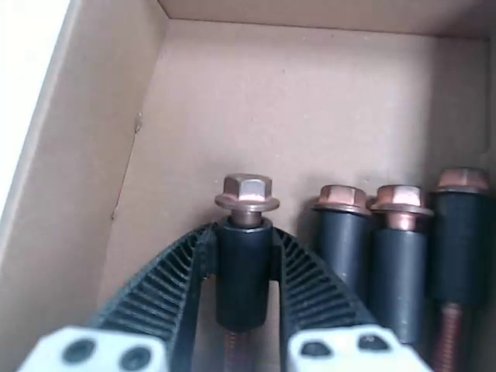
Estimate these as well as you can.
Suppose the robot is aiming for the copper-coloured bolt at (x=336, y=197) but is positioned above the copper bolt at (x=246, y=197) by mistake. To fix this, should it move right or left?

Right.

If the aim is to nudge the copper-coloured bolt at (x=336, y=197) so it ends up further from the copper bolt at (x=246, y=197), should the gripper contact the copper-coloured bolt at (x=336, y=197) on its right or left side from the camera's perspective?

Left.

